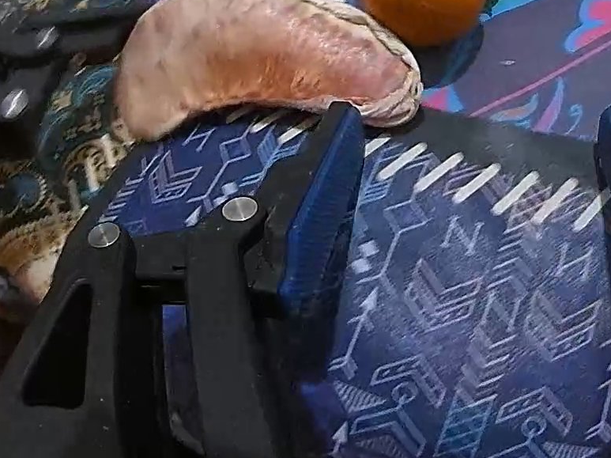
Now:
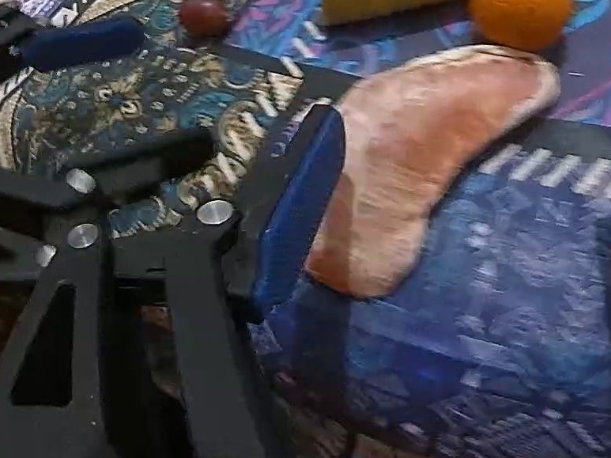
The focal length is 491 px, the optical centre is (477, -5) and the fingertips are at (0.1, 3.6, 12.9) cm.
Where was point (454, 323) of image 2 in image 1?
[328, 368]
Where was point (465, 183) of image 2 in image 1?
[358, 192]
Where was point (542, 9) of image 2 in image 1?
out of view
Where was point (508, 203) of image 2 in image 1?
[407, 221]
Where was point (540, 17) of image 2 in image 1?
out of view
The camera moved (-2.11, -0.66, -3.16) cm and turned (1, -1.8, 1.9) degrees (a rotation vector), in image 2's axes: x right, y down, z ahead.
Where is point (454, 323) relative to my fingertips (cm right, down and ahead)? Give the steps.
Same point in image 1: (328, 368)
Lens distortion: too large to triangulate
Depth ≈ 11.1 cm
Right of the camera ≈ -0.6 cm
Down from the camera ≈ 8.9 cm
Offset = (right, down, depth) - fingertips = (-0.6, 8.9, 11.1) - (0.1, 3.6, 12.9) = (-0.7, 5.3, -1.8) cm
Would the fingertips close on that exact spot? no
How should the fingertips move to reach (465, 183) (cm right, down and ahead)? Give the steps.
Same point in image 1: (358, 192)
Lens distortion: too large to triangulate
Depth ≈ 14.5 cm
Right of the camera ≈ -0.4 cm
Down from the camera ≈ 5.9 cm
Offset = (right, down, depth) - fingertips = (-0.4, 5.9, 14.5) - (0.1, 3.6, 12.9) = (-0.5, 2.3, 1.6) cm
Would the fingertips close on that exact spot? no
